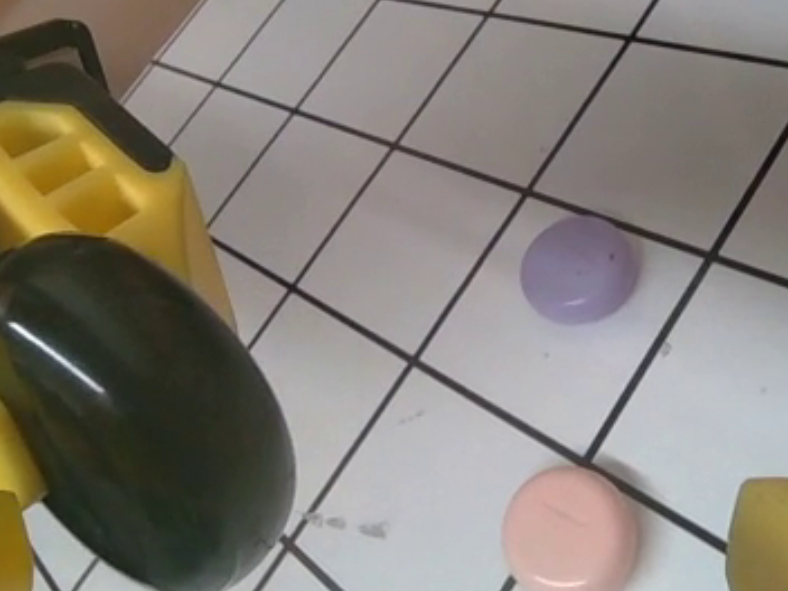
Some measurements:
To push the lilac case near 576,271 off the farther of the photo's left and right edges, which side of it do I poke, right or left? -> right
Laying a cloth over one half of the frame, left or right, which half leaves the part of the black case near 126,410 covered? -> left
